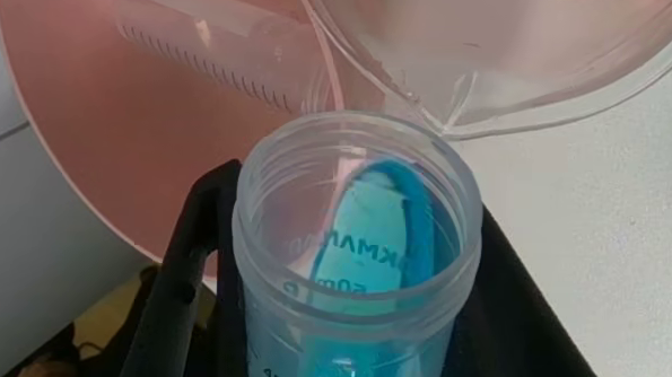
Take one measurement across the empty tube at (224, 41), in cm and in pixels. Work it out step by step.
Actual size ≈ 2.7 cm
Opposite edges: (210, 75), (242, 1)
Apparent size = √((242 - 210)² + (75 - 1)²) = 81 px
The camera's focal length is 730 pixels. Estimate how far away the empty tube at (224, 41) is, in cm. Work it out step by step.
Distance from the camera = focal length · actual size / apparent size = 730 · 2.7 / 81 = 24.3 cm
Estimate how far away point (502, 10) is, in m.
0.234
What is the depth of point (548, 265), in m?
0.273
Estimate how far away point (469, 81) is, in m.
0.254
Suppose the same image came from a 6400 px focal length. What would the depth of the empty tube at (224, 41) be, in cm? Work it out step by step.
Distance from the camera = focal length · actual size / apparent size = 6400 · 2.7 / 81 = 213.3 cm
